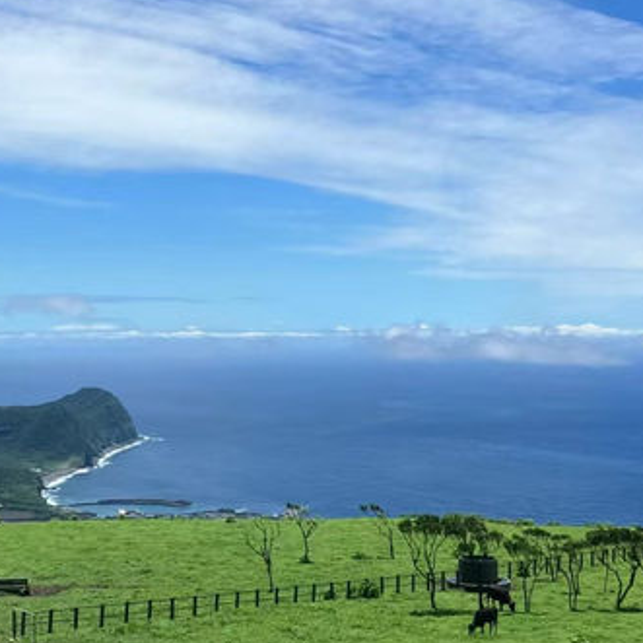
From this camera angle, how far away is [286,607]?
47.4 meters

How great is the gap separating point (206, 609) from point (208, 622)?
3.52 meters

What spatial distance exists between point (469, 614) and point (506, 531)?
2682 cm

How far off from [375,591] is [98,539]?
25971mm

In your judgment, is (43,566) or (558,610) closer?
(558,610)

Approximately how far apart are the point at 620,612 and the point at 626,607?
6.97 ft

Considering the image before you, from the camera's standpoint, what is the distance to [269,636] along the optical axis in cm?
4043

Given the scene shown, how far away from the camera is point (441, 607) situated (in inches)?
1874

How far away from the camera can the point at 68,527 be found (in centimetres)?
7473

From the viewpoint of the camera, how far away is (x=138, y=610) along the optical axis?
46.2 m

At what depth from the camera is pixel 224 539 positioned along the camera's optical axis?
70441 mm

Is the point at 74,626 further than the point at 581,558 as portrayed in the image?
No

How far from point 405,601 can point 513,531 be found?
2249cm

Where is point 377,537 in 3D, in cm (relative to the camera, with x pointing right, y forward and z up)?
(412, 7198, -1585)

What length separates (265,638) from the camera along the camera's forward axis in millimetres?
40056

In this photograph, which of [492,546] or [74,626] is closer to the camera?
[74,626]

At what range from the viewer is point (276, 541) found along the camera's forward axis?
6928 cm

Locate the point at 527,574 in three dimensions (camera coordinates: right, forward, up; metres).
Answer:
(11.95, 57.31, -14.73)

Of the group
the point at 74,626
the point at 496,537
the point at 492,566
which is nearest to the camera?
the point at 74,626

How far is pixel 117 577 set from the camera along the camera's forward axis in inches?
2171

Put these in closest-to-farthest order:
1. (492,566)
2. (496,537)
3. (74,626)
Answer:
(74,626) < (492,566) < (496,537)

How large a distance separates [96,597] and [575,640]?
2496cm

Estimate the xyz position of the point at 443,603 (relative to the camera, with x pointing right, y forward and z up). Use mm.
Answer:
(6081, 48768, -14045)
